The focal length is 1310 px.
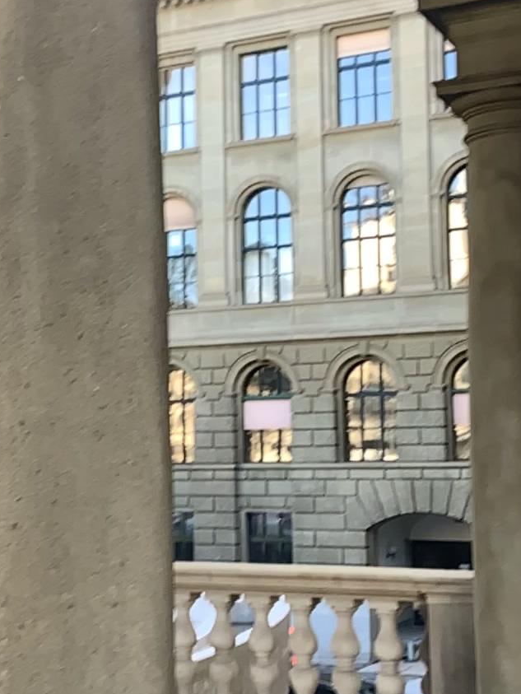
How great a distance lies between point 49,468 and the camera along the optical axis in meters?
2.13

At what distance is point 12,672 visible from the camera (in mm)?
2076

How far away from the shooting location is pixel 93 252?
2204mm

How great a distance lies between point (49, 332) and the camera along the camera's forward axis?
84.6 inches
